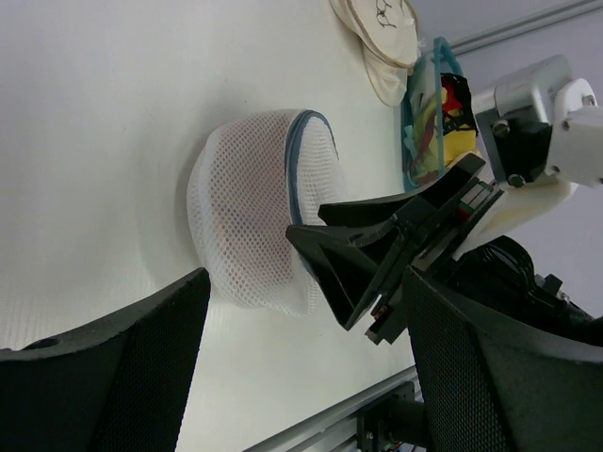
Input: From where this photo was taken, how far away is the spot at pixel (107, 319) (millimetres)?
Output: The spot at pixel (107, 319) sits about 93 mm away.
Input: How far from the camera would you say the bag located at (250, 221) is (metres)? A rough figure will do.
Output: The depth is 0.29 m.
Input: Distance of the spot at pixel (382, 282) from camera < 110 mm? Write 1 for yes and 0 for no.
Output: 0
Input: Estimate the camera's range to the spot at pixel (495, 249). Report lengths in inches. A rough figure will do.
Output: 8 in.
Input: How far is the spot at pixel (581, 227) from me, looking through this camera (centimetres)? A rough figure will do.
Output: Somewhere near 71 cm.
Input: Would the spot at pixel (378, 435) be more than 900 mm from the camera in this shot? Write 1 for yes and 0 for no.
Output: 0
